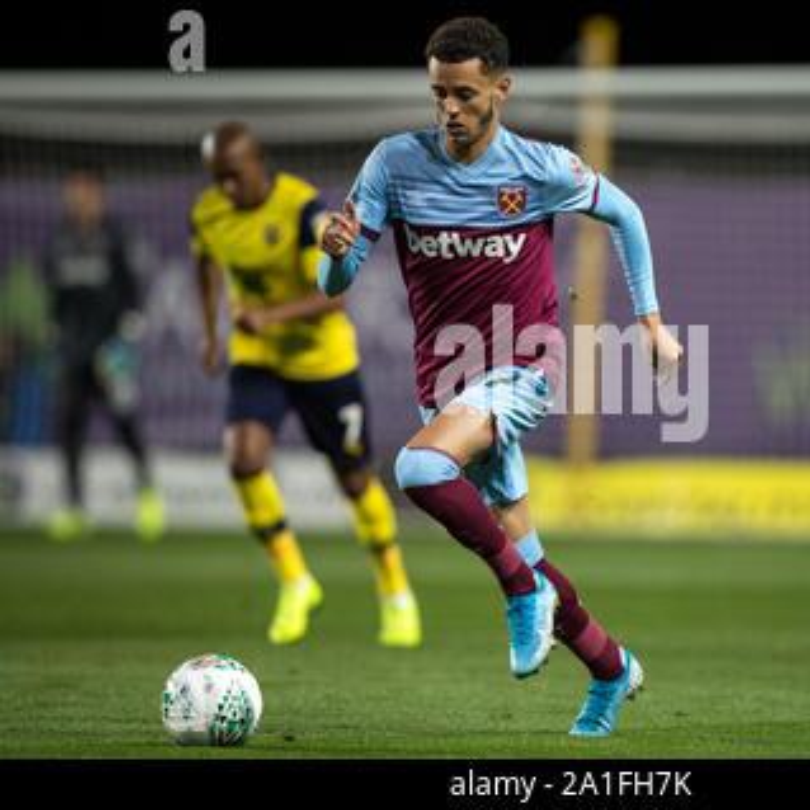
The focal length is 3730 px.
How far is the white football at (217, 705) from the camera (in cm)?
1100.8
